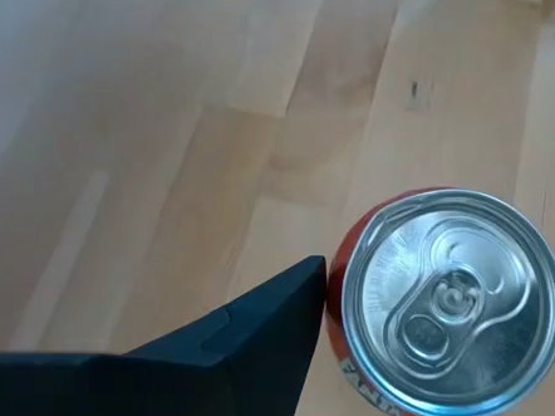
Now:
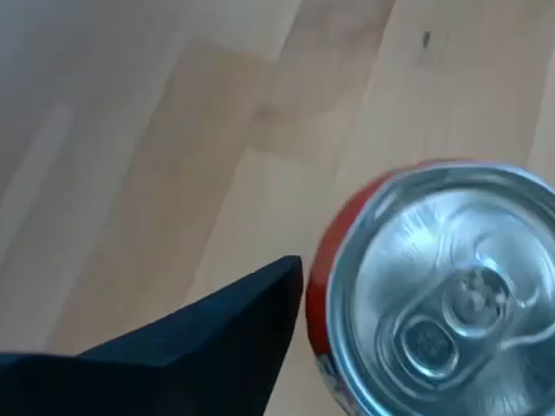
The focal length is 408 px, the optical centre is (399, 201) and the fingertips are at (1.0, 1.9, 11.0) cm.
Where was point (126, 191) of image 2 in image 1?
[156, 239]
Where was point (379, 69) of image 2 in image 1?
[375, 117]
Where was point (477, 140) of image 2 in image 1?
[467, 171]
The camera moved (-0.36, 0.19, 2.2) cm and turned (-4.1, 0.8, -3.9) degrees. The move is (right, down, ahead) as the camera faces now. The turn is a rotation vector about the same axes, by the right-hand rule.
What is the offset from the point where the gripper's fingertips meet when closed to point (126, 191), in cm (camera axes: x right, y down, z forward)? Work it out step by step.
Match in image 1: (156, 239)
Lens distortion: small
Without the rotation = (156, 239) rotated by (4.1, -0.8, 3.9) degrees = (148, 193)
Disparity in x = 148 - 126 = 22 px
Pixels from centre = 148 - 399 = -251 px
Depth = (focal length · move right - pixels from centre · move ahead) / disparity = (408 · (-0.36) - (-251) · 2.2) / 22 = (-146.88 - (-552.2)) / 22 = 405.32 / 22 = 18.4 cm
Right of the camera ≈ -12.5 cm
Down from the camera ≈ -0.4 cm
Offset = (right, down, depth) - fingertips = (-12.5, -0.4, 18.4) - (1.0, 1.9, 11.0) = (-13.5, -2.3, 7.4) cm
Between the fingers? no
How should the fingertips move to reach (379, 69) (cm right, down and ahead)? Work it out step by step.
Match in image 1: (375, 117)
Lens distortion: small
Without the rotation = (375, 117) rotated by (4.1, -0.8, 3.9) degrees = (376, 84)
Disparity in y = 84 - 69 = 15 px
Pixels from centre = 84 - 201 = -117 px
Depth = (focal length · move down - pixels from centre · move ahead) / disparity = (408 · 0.19 - (-117) · 2.2) / 15 = (77.52 - (-257.4)) / 15 = 334.92 / 15 = 22.3 cm
Right of the camera = (x - centre x) · depth / focal length = (379 - 399) · 22.3 / 408 = -1.1 cm
Down from the camera = (y - centre y) · depth / focal length = (69 - 201) · 22.3 / 408 = -7.2 cm
Offset = (right, down, depth) - fingertips = (-1.1, -7.2, 22.3) - (1.0, 1.9, 11.0) = (-2.1, -9.1, 11.3) cm
Between the fingers? no
